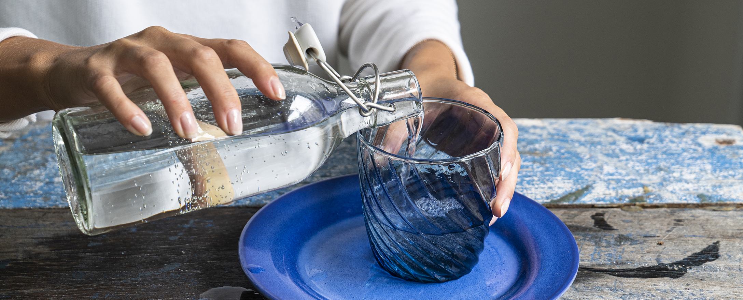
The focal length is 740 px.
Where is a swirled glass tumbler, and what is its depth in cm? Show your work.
Location: (430, 190)
Edges: (411, 279), (448, 99)
Span in the image = sqrt((448 - 411)^2 + (279 - 99)^2) = 184 px
True span: about 11.3 cm
Distance from the camera = focal length * true span / span in the image = 740 * 11.3 / 184 = 45.4 cm
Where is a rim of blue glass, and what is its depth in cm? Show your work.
Location: (444, 160)
Edges: (360, 141), (501, 128)
Span in the image = sqrt((501 - 360)^2 + (141 - 128)^2) = 142 px
True span: about 8.6 cm
Distance from the camera = focal length * true span / span in the image = 740 * 8.6 / 142 = 44.8 cm
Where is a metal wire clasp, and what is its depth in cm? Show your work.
Location: (316, 53)
Edges: (289, 34), (394, 110)
Span in the image = sqrt((394 - 289)^2 + (110 - 34)^2) = 130 px
True span: about 7.5 cm
Distance from the camera = focal length * true span / span in the image = 740 * 7.5 / 130 = 42.7 cm
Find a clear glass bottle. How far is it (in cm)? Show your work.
Location: (213, 157)
Edges: (65, 184), (418, 95)
Span in the image = sqrt((418 - 65)^2 + (184 - 95)^2) = 364 px
True span: about 20.8 cm
Distance from the camera = focal length * true span / span in the image = 740 * 20.8 / 364 = 42.3 cm
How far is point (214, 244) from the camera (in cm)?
51.5
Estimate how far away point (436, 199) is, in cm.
44.8
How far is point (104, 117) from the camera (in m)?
0.398
